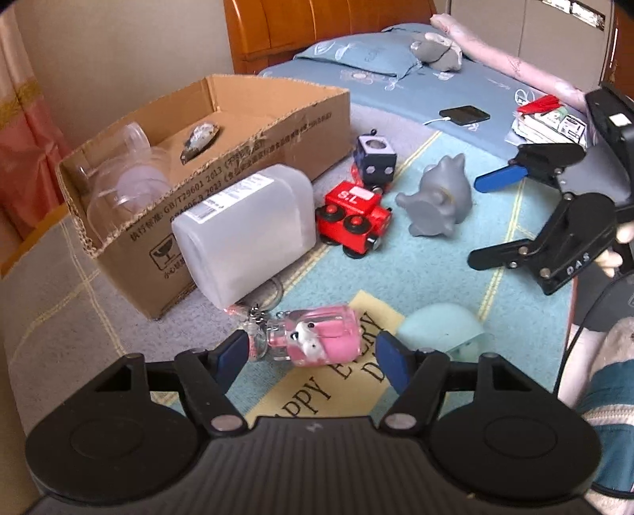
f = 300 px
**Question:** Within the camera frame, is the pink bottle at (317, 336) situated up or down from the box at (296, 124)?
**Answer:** Down.

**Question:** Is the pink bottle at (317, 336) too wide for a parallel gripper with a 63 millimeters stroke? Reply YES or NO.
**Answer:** NO.

